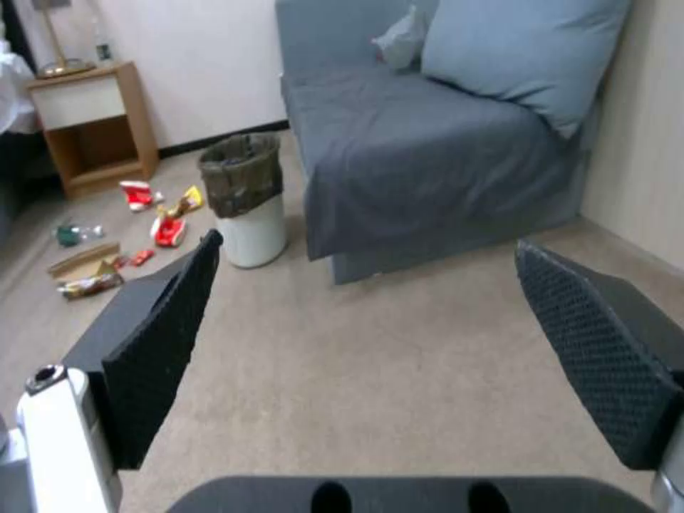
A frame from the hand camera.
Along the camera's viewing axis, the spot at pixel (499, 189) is 891 millimeters out.
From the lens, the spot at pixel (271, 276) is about 1038 millimeters away.
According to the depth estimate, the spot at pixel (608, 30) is 774 millimeters from the camera.
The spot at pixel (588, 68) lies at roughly 792 millimeters from the camera.
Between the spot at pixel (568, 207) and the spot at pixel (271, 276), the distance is 884 millimeters.
